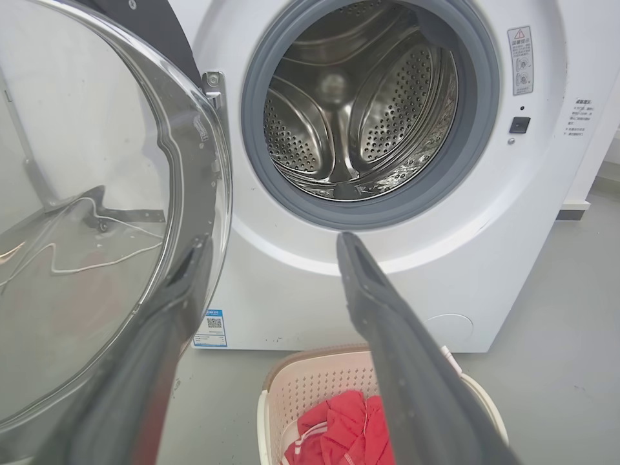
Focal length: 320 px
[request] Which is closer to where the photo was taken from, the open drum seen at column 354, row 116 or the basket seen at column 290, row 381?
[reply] The basket is nearer the lens.
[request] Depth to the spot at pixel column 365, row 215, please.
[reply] Roughly 51.6 centimetres from the viewpoint.
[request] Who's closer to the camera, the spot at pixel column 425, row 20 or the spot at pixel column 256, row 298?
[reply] The spot at pixel column 425, row 20 is in front.
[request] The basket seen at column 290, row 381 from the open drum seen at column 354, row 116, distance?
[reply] Best guess: 61.3 centimetres.
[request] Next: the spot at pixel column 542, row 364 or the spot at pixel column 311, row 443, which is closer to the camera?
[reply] Closer: the spot at pixel column 311, row 443
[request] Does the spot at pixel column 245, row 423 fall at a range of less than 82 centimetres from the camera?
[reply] yes
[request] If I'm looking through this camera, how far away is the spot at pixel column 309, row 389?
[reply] 54.0 centimetres or so.
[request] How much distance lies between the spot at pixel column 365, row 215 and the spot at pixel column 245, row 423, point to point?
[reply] Estimated: 42.5 centimetres.
